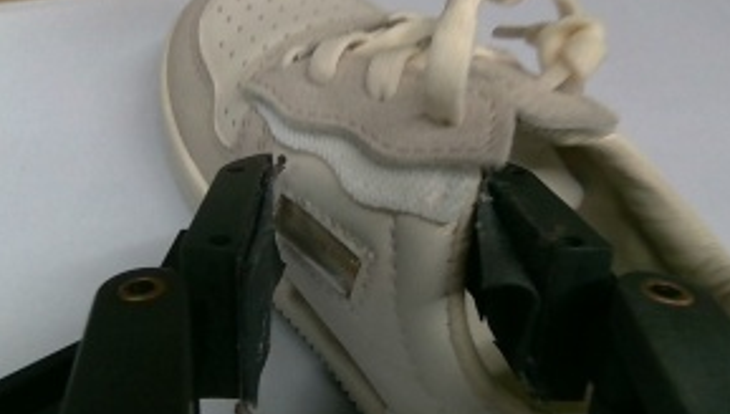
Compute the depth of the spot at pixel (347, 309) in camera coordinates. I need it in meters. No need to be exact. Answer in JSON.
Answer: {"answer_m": 0.09}
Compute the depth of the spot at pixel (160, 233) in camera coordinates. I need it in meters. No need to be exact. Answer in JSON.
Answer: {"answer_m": 0.14}
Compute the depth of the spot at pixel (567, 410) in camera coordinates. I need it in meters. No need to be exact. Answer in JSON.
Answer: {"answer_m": 0.08}
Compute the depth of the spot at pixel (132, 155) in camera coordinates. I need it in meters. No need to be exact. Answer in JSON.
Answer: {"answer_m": 0.15}
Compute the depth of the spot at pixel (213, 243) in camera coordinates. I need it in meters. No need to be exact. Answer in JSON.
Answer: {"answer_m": 0.07}
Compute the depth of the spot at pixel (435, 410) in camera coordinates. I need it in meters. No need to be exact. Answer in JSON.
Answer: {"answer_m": 0.09}
